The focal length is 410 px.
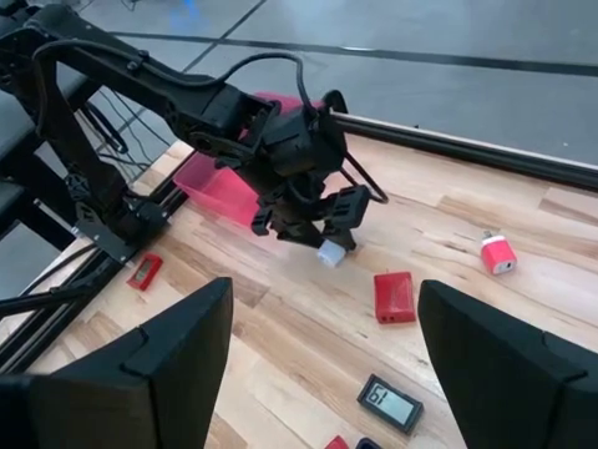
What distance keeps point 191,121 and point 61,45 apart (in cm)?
14.7

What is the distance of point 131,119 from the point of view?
2945 millimetres

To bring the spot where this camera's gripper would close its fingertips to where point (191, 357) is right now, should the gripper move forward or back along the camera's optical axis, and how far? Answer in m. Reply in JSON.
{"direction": "back", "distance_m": 0.036}

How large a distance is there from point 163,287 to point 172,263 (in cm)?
4.6

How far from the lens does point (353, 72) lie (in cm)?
238.2

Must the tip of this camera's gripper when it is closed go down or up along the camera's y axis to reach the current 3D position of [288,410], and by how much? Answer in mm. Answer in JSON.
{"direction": "down", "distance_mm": 202}

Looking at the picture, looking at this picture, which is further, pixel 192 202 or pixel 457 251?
pixel 192 202

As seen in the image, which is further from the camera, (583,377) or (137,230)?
(137,230)

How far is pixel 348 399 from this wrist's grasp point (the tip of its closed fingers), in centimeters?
40.0

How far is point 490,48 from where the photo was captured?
2.11m

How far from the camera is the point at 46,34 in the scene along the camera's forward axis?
1.297 ft

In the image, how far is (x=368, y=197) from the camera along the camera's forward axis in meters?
0.49

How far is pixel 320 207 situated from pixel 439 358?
0.42 metres

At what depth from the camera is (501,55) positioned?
2048 mm

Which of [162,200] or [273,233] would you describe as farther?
[162,200]

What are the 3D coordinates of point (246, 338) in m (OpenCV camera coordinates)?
(-0.073, 0.157, 0.554)

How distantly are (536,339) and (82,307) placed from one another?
30.01 inches

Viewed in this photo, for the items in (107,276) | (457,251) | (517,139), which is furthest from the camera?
(517,139)

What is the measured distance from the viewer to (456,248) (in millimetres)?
533

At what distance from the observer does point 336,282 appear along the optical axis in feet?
1.84

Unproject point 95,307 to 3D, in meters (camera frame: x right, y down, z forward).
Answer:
(-0.355, 0.144, 0.690)

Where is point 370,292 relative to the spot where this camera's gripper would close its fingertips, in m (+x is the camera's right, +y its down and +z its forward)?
(0.087, 0.071, 0.426)

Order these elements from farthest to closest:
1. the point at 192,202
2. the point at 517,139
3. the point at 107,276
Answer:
the point at 517,139 → the point at 192,202 → the point at 107,276

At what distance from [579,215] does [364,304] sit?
0.947 ft

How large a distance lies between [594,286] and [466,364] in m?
0.47

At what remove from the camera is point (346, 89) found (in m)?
2.31

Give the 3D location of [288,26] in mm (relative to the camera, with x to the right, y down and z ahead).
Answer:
(-81, -1480, 3018)
